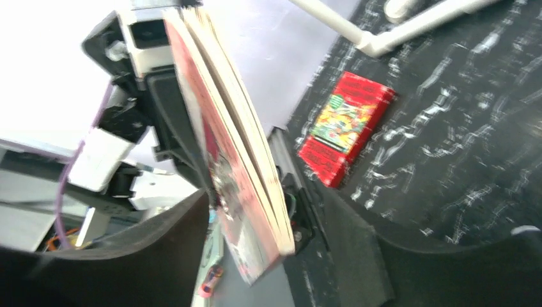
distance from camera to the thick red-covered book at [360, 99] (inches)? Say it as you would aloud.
nineteen inches
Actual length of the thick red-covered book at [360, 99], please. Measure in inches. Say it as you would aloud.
eight inches
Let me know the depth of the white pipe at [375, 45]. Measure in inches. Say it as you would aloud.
nineteen inches
